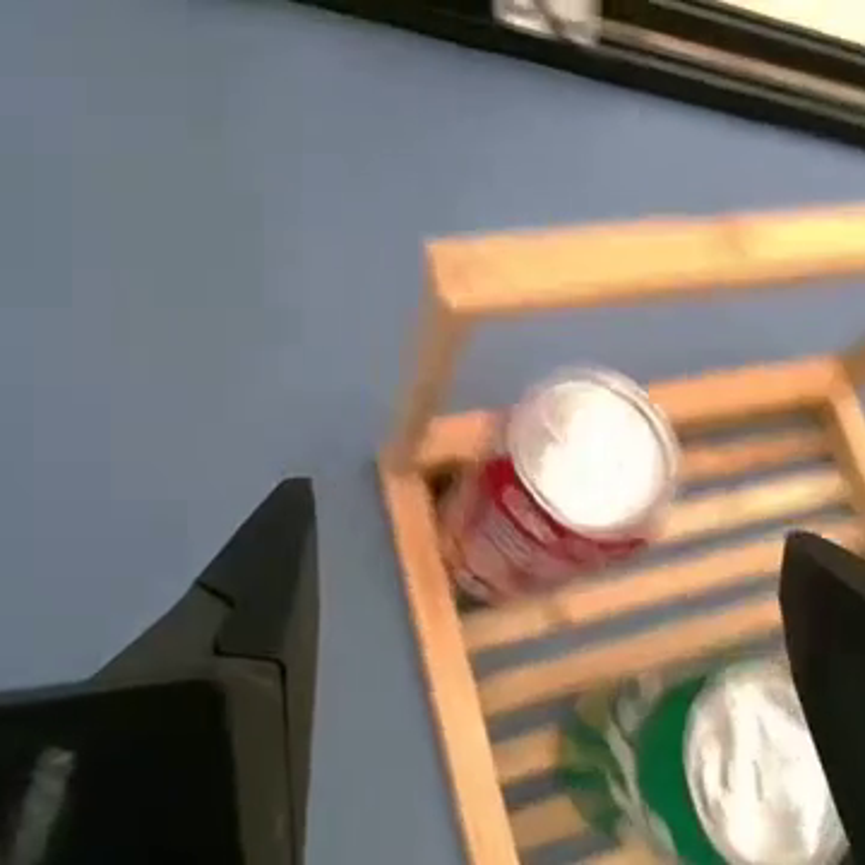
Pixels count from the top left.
Does the can located at [551, 508] have a width larger than 3 centimeters? (yes/no)
=> yes
